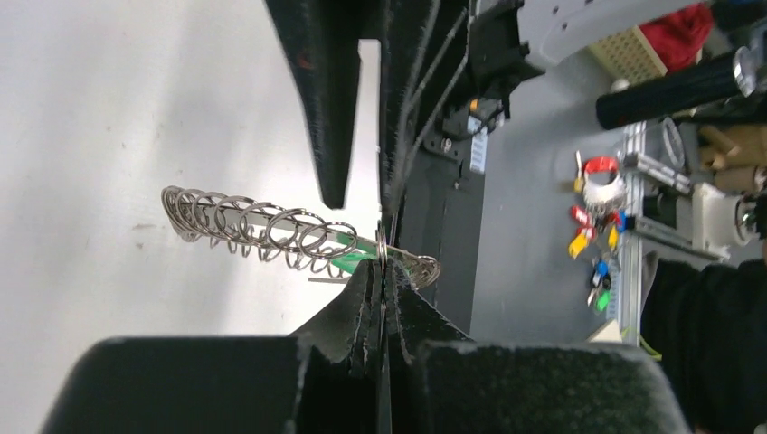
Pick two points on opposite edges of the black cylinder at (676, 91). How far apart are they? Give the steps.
Physical size: about 6.3 cm
Edges: (670, 74), (683, 109)
Apparent size = sqrt((683 - 670)^2 + (109 - 74)^2) = 37 px
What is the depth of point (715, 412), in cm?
80.8
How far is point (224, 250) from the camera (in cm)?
36.3
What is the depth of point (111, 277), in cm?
31.5
